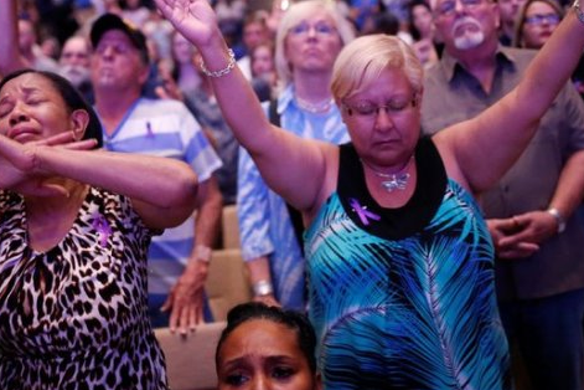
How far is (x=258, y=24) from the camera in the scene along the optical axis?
6.00 m

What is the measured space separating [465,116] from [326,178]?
0.80 metres

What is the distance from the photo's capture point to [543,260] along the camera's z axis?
101 inches

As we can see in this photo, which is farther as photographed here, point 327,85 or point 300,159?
point 327,85

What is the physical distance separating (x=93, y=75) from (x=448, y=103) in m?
1.10

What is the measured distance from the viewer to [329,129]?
2621 millimetres

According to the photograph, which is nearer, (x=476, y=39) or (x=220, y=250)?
(x=476, y=39)

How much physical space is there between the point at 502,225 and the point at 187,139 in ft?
3.15

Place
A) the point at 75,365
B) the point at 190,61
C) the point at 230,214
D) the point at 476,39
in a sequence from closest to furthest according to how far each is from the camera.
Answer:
the point at 75,365, the point at 476,39, the point at 230,214, the point at 190,61

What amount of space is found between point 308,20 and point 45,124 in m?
1.11

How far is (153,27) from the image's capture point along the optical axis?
10.3 m

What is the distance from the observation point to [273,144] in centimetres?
182

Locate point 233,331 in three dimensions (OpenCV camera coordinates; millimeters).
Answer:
(-109, 253, 1737)

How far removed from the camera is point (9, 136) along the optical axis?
5.80ft

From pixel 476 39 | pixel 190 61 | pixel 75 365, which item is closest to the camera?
pixel 75 365

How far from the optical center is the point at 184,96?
407 cm

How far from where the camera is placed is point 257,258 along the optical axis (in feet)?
8.44

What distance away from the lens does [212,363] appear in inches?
95.5

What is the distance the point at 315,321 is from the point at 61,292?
0.55m

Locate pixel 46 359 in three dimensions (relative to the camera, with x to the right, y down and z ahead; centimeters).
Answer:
(-44, 30, 165)

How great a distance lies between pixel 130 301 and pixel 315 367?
37 cm

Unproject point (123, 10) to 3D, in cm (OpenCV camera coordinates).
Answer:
(-263, -288, 1432)

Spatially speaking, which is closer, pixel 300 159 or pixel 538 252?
pixel 300 159
